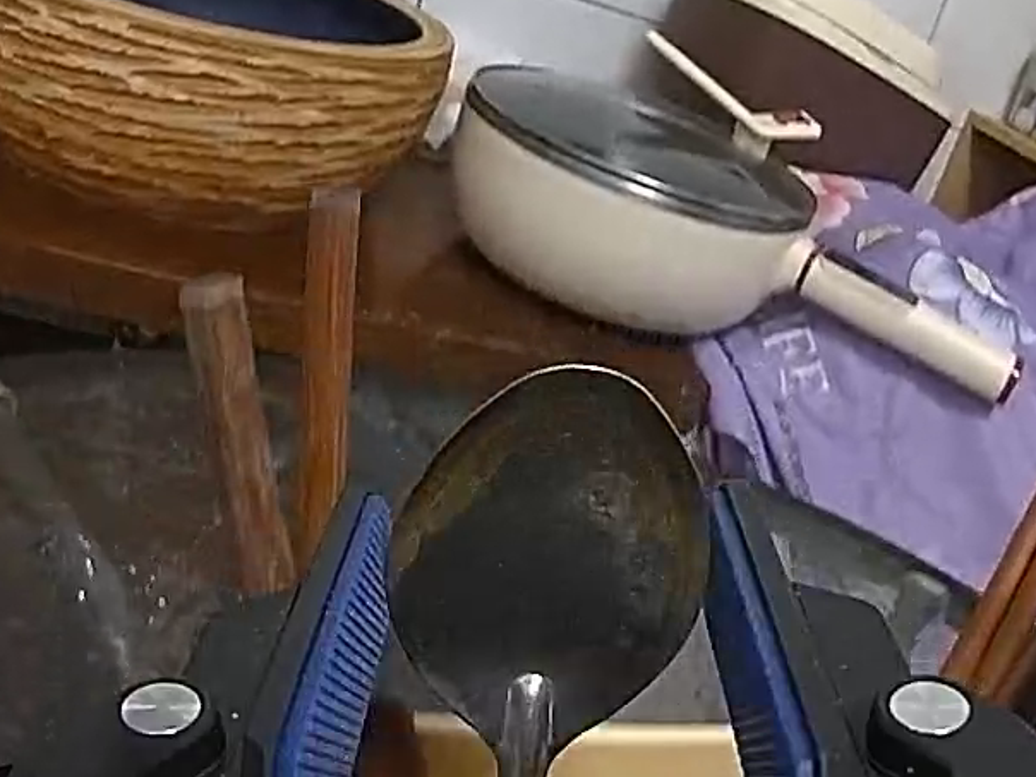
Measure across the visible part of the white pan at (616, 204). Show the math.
True size ≈ 44.2 cm
Opposite edges: (451, 143), (1016, 360)
Size in pixels = √((1016 - 451)² + (360 - 143)²) = 605 px
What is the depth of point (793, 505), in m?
0.612
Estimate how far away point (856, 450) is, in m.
0.735
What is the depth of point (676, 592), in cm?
12.7
